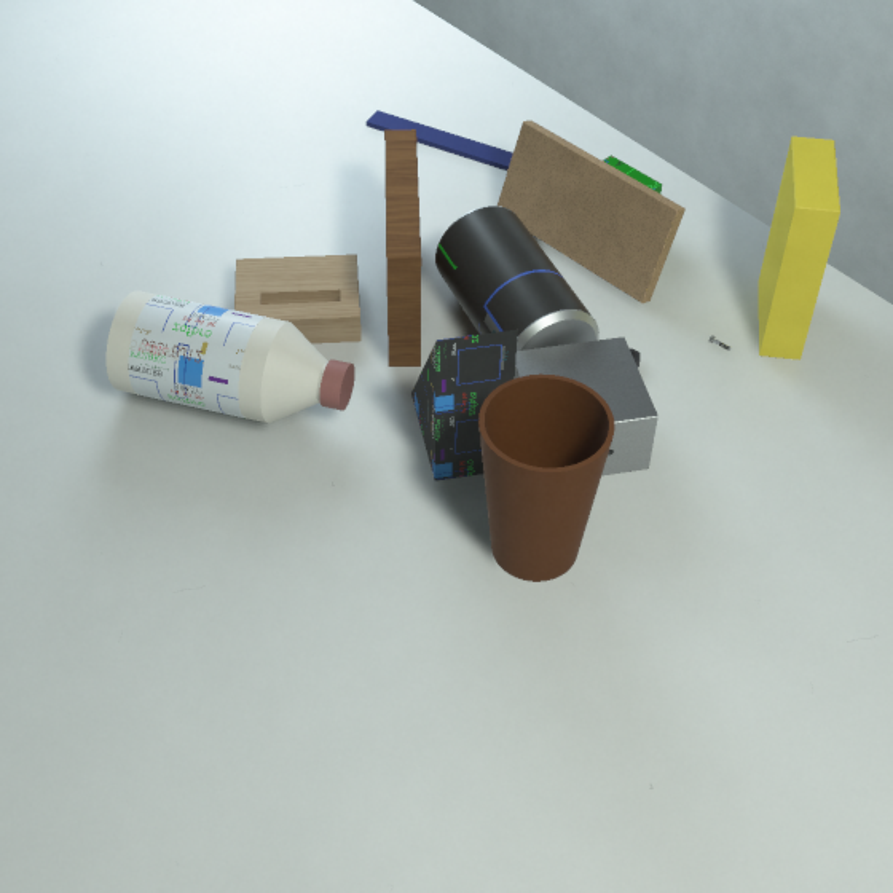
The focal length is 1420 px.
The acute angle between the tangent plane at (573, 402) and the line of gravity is 6°.
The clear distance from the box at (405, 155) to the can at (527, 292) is 0.011 m.
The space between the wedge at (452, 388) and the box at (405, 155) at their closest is 0.023 m.
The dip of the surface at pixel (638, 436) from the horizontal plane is 90°.
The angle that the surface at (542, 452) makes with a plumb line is 6°.
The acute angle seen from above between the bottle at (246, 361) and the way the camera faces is 75°.
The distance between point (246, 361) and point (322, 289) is 0.119 m.
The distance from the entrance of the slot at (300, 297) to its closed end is 0.007 m.
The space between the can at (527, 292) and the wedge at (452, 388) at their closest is 0.011 m.
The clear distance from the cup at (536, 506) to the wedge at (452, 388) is 0.026 m.
